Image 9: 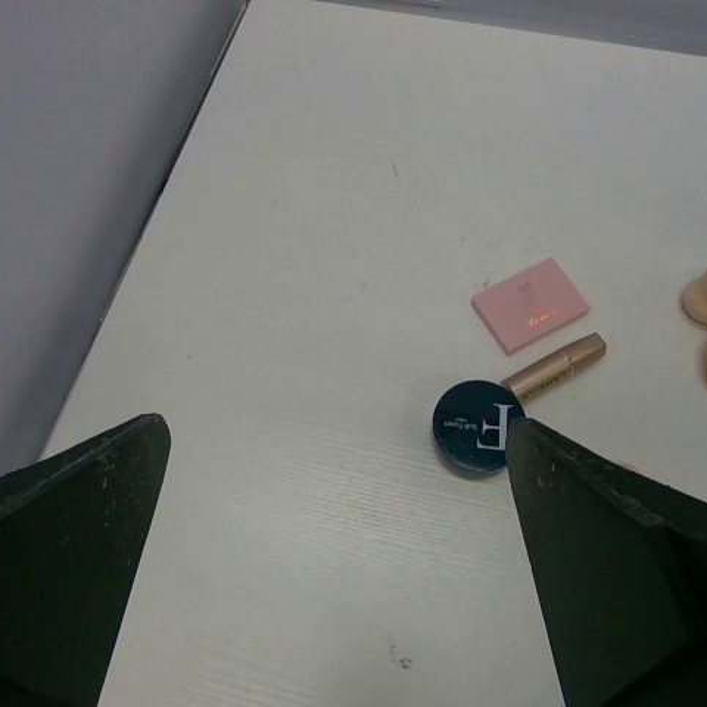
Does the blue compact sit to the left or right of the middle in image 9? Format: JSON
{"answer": "right"}

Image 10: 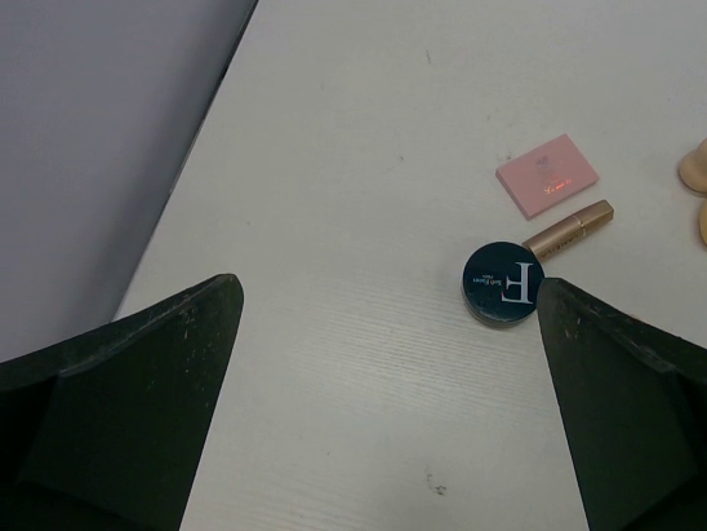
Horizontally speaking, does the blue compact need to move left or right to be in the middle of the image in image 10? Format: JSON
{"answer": "left"}

